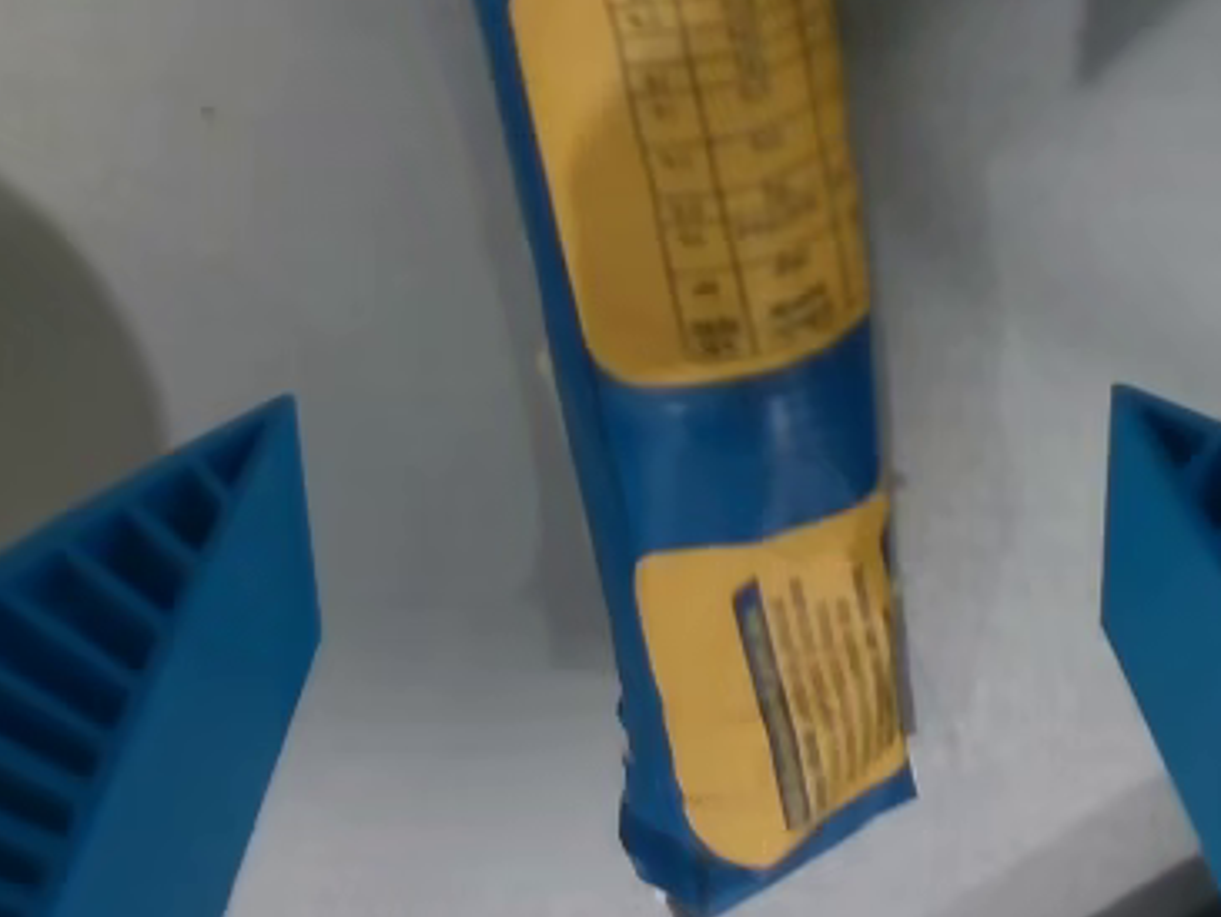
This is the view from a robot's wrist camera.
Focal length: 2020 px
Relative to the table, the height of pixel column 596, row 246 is 0.027 m.
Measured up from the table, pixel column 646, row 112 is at 0.029 m.
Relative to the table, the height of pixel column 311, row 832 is 0.000 m.
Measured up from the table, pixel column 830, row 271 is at 0.026 m.
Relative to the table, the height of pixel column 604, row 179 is 0.027 m.
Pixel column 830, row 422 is 0.027 m above the table.
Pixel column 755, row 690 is 0.028 m above the table.
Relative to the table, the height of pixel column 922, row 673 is 0.000 m.
